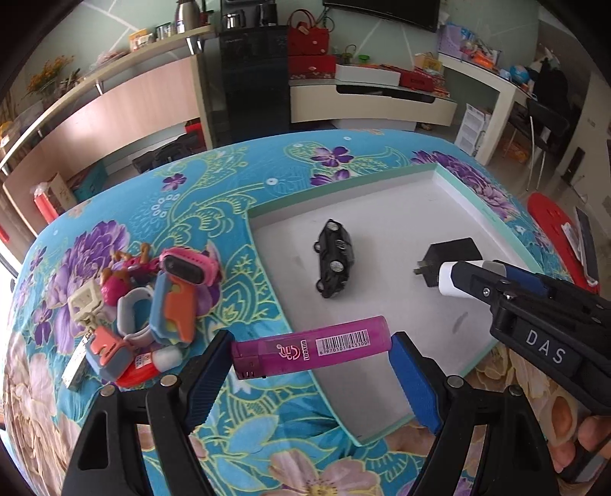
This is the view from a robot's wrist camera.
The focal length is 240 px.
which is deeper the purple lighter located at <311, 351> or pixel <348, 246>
pixel <348, 246>
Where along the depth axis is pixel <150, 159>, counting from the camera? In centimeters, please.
91.4 centimeters
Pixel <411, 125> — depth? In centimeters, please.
138.1 centimeters
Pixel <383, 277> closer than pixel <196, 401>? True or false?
false
